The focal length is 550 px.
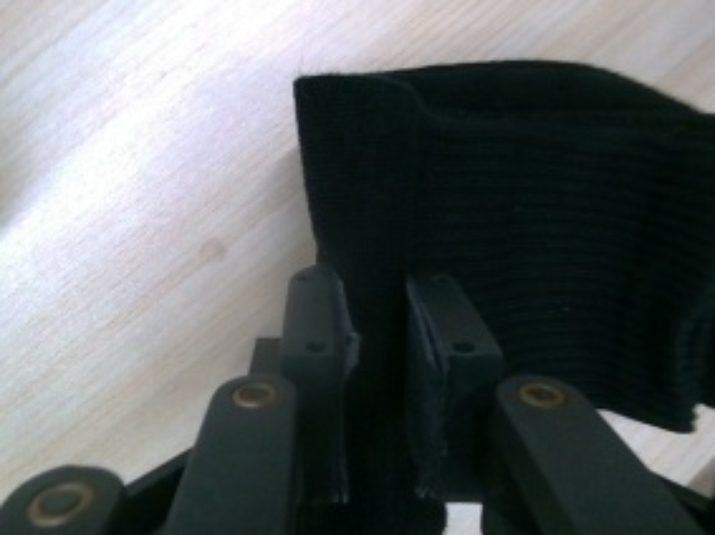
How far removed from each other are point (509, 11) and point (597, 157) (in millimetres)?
65

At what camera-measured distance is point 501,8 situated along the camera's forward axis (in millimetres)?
151

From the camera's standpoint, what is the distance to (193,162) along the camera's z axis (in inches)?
5.12

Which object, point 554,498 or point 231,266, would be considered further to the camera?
point 231,266

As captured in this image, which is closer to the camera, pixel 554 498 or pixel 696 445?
pixel 554 498

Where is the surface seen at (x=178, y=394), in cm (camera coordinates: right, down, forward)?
(-4.5, 3.2, 13.3)

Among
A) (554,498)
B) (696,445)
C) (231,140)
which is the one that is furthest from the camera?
(696,445)

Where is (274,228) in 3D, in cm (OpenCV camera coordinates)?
(-2.1, -1.0, 13.7)

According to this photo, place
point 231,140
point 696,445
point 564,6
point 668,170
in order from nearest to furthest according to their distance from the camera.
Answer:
point 668,170 → point 231,140 → point 564,6 → point 696,445

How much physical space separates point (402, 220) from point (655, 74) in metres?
0.118

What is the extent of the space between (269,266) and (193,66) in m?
0.051

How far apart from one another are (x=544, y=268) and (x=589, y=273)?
0.43 inches

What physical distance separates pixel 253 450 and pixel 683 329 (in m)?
0.094

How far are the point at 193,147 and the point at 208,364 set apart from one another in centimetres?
5.4

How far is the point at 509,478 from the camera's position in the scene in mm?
71

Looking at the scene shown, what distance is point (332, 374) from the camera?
0.244 ft

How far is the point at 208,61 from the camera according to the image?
12.9 centimetres

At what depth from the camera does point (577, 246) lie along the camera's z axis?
115mm

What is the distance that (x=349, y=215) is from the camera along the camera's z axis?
0.305ft

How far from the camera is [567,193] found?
0.110 metres

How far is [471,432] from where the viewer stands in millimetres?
78

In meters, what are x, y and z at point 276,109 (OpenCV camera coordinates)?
(-0.020, -0.039, 0.135)
